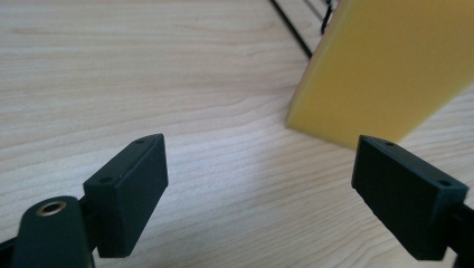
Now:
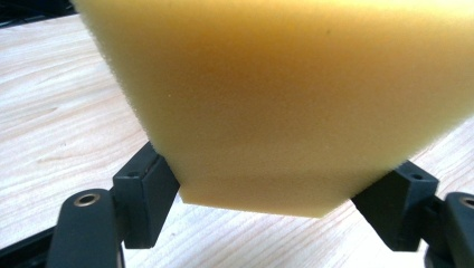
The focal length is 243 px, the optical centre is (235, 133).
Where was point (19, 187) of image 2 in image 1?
[160, 37]
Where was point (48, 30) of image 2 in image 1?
out of view
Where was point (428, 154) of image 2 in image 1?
out of view
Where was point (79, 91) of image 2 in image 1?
out of view
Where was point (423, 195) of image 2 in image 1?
on the gripper
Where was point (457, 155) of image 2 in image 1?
out of view
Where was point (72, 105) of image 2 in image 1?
out of view
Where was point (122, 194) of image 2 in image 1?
on the gripper
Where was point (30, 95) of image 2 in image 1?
out of view
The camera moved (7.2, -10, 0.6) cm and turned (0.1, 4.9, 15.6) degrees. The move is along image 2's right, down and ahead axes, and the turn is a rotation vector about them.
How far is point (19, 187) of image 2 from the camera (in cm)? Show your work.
Same point in image 1: (160, 37)
Lens distortion: small
With the camera's turn undone = (160, 37) rotated by (-0.1, -4.9, -15.6) degrees = (113, 61)
Shift in y = 61 - 187 = -126 px
Pixels from centre = 61 - 133 = -72 px
Depth = (focal length * move down - pixels from centre * move ahead) / shift = (243 * (-10) - (-72) * 0.6) / (-126) = (-2430 - (-43.2)) / (-126) = -2386.8 / (-126) = 18.9 cm
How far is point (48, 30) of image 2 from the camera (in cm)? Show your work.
Same point in image 1: out of view, so can't triangulate
Depth ~ 31.5 cm
